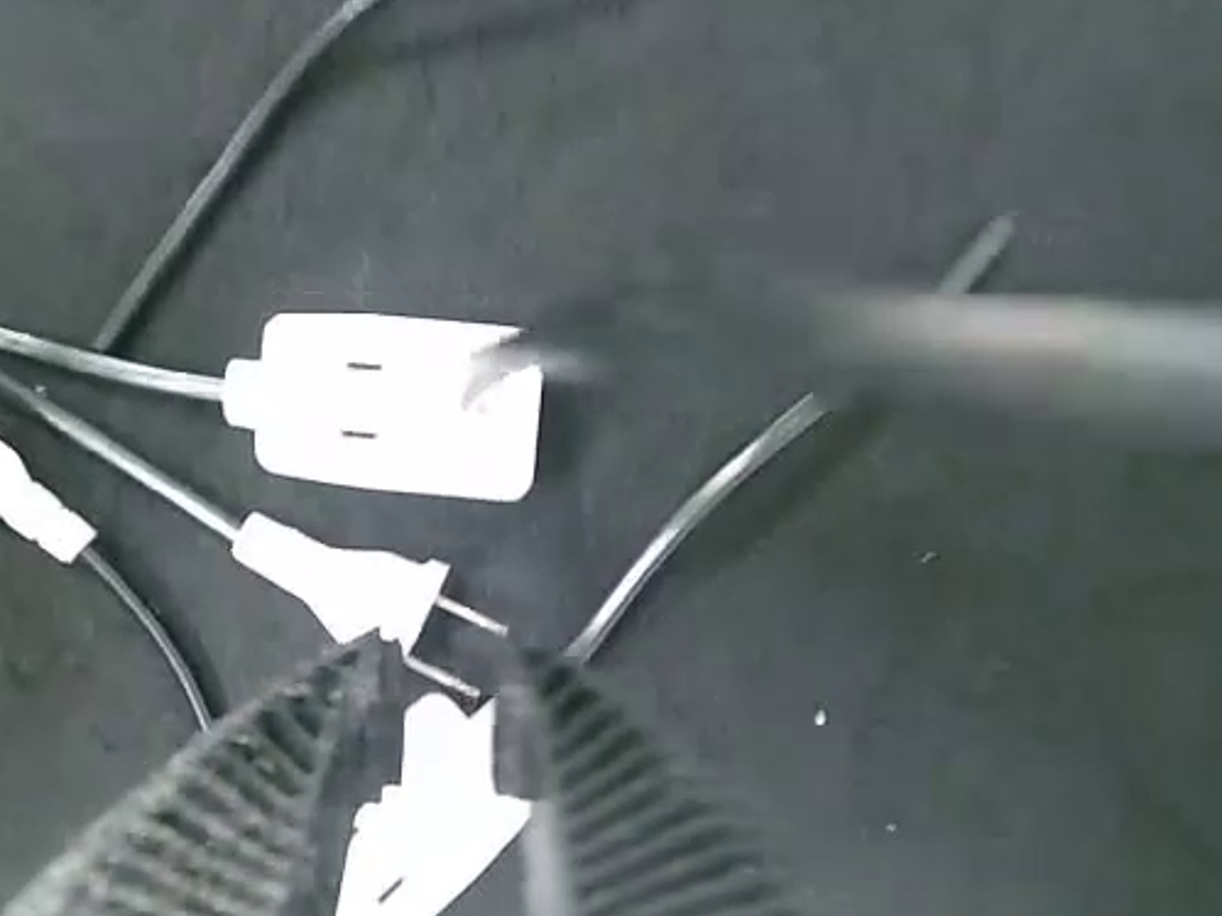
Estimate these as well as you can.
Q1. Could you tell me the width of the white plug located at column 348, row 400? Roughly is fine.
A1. 32 millimeters

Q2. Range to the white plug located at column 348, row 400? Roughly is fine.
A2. 201 millimeters

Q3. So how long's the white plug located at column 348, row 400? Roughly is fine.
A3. 59 millimeters

